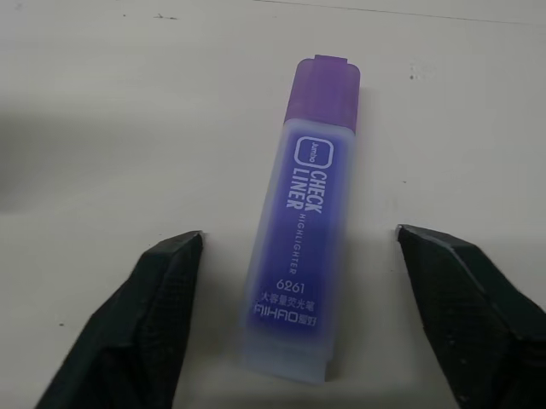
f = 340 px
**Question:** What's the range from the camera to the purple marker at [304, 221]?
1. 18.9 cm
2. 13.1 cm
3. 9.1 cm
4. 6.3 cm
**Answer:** 3

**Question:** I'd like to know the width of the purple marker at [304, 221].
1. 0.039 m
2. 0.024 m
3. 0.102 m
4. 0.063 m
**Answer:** 2

